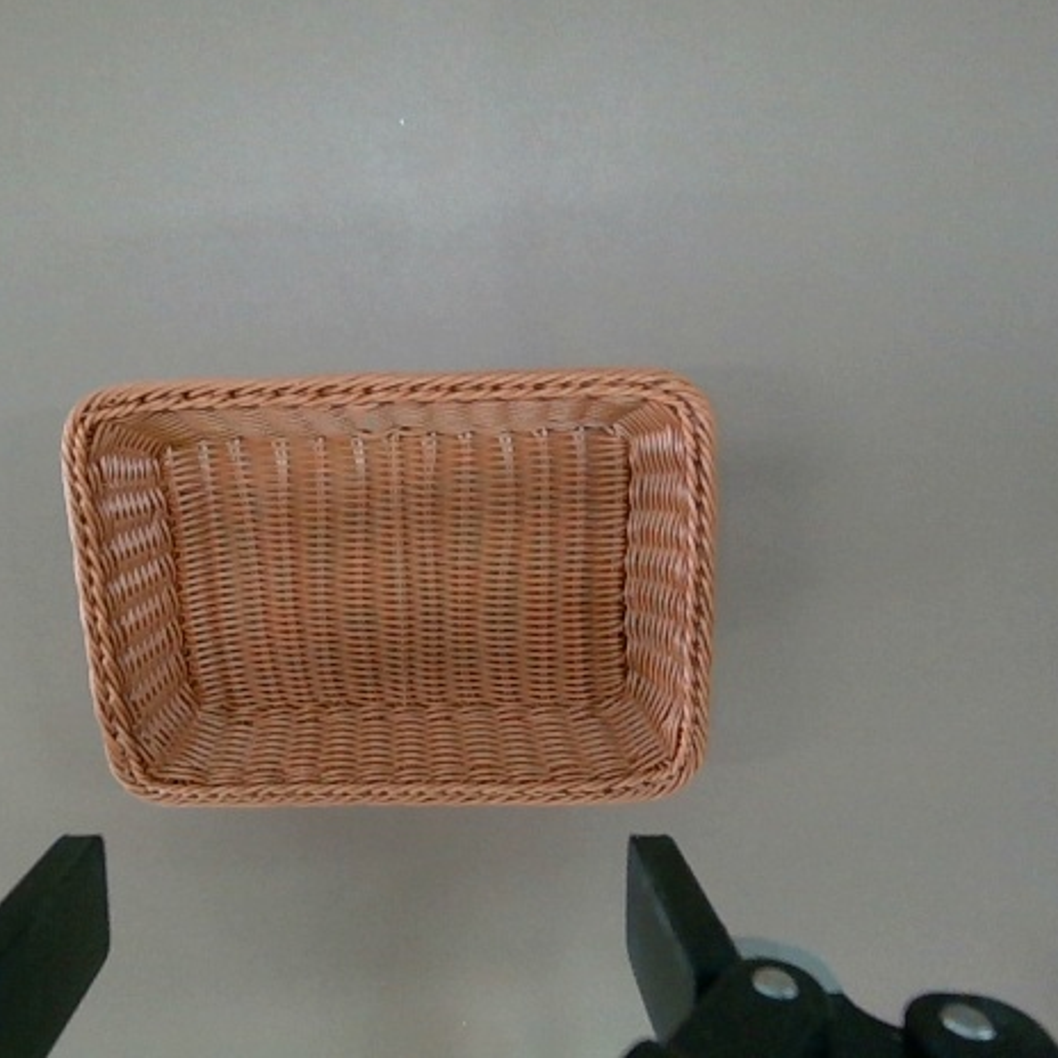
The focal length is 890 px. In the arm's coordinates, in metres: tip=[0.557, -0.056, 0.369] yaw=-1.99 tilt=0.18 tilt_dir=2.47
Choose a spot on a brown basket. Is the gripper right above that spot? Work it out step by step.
Brown basket: pixel (363, 589)
Going straight down, the gripper lands at: (433, 468)
Gap right in the picture ≈ -0.044 m
Gap up in the picture ≈ -0.074 m
Picture right, in the arm's axes = (cos(yaw), sin(yaw)) = (cos(-1.99), sin(-1.99)) = (-0.407, -0.913)
Picture up, in the arm's axes = (-sin(yaw), cos(yaw)) = (0.913, -0.407)
Move = gap right · picture right + gap up · picture up = -0.044 · (-0.407, -0.913) + (-0.074) · (0.913, -0.407) = (-0.050, 0.070) m
Target = tip + move = (0.557, -0.056) + (-0.050, 0.070) = (0.507, 0.014) m
Distance to move = √((-0.050)² + 0.070²) = 0.086 m
Lined up (within 0.02 m)? 0.086 ≥ 0.02, so no
